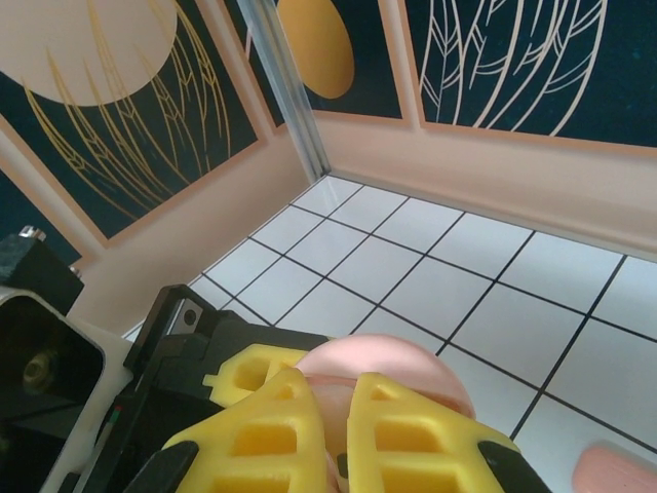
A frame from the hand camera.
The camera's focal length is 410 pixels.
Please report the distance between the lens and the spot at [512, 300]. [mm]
447mm, roughly.

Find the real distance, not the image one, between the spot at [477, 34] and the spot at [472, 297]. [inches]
11.6in

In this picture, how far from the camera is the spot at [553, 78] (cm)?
It's about 41.9cm away.

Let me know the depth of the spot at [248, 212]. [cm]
It's 77.2cm away.

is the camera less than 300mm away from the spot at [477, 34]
no

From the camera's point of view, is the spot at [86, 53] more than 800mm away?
no

